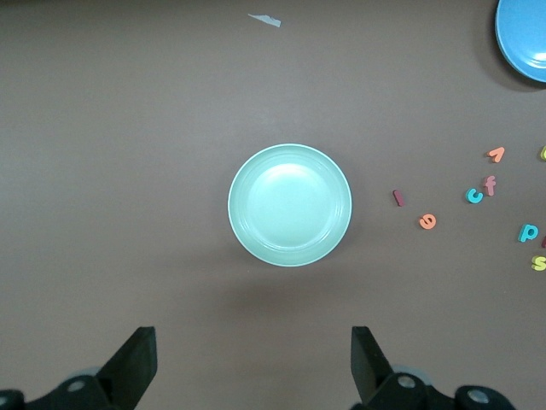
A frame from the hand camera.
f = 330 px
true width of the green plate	7.7 inches
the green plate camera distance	21.6 inches
